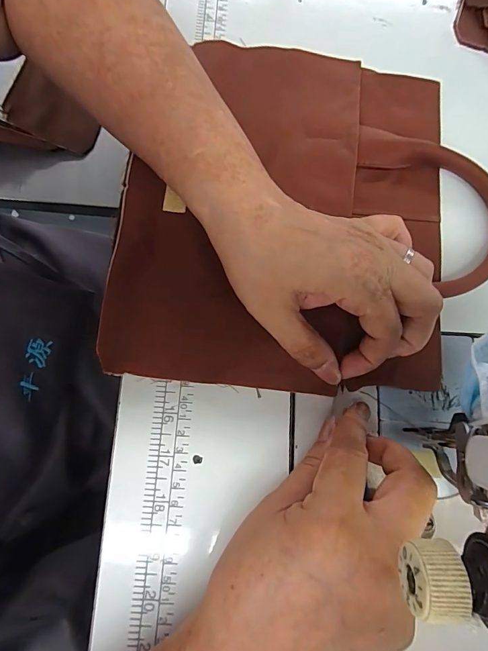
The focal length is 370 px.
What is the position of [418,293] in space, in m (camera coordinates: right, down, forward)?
(0.097, -0.017, 0.204)

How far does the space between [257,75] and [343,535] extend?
0.997 ft

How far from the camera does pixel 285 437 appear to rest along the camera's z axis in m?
0.22

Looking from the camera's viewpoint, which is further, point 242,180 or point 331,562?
point 242,180

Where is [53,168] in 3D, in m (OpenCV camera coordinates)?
(-0.284, -0.235, 0.573)

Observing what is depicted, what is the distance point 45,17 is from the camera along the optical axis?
0.690 ft

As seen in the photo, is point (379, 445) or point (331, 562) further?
point (379, 445)

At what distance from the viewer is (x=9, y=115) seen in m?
0.55

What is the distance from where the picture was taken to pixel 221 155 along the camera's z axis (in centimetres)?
19.7

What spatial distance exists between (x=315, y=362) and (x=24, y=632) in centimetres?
37.2

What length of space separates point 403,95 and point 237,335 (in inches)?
8.86

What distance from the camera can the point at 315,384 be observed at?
0.23 meters

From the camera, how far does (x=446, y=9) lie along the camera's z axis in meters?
0.31

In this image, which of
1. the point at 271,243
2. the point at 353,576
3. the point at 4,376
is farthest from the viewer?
the point at 4,376

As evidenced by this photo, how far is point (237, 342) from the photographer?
0.23m

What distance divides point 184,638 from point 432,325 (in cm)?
19.9

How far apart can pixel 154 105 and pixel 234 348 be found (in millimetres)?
140

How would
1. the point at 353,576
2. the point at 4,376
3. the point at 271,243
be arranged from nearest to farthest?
the point at 353,576 < the point at 271,243 < the point at 4,376

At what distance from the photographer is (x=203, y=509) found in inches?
8.52

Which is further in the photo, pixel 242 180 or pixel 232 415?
pixel 232 415

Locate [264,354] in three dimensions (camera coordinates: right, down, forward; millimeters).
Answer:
(13, 18, 227)

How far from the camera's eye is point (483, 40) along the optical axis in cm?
29.4

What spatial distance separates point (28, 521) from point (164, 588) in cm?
15.4
